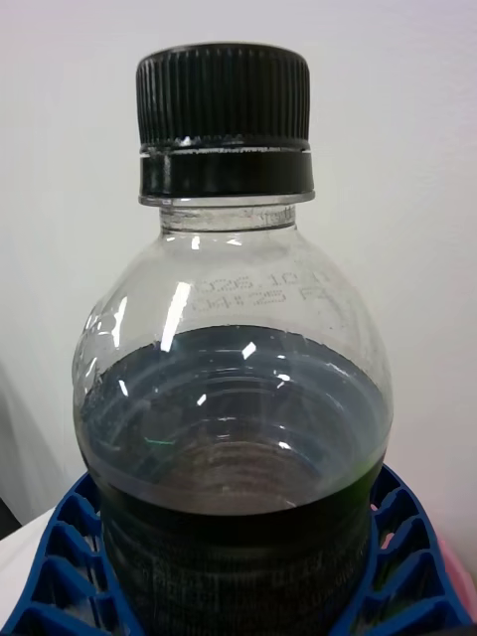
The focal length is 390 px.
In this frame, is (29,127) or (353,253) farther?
(29,127)

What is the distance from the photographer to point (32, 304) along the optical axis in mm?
675

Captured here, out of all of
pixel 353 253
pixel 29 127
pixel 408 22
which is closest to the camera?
pixel 408 22

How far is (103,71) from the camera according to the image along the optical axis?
395mm

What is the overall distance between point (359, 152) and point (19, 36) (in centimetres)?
46.9

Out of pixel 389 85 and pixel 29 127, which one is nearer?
pixel 389 85

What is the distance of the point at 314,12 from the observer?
24.0 cm

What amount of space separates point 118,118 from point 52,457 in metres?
0.78

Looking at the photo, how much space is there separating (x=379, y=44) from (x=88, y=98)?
0.33 metres

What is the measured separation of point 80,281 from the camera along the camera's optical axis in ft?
1.81

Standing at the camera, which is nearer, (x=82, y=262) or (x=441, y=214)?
(x=441, y=214)

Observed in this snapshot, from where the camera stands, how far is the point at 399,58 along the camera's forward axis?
8.18 inches

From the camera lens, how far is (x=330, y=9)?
23.2 cm

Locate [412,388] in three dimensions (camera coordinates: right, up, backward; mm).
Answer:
(120, -45, -261)

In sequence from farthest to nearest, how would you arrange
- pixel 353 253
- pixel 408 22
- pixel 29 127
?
pixel 29 127 > pixel 353 253 > pixel 408 22

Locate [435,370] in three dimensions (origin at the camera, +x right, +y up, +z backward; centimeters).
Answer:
(12.8, -3.1, -24.7)

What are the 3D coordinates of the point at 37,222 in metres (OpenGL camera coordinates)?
(-0.289, 0.145, -0.568)

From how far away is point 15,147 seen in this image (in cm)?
53.7

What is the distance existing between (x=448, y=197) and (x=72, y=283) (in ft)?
1.66

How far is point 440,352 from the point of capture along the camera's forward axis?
0.24m

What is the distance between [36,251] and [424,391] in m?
0.57

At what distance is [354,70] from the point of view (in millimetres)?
224

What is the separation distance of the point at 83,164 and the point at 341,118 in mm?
335
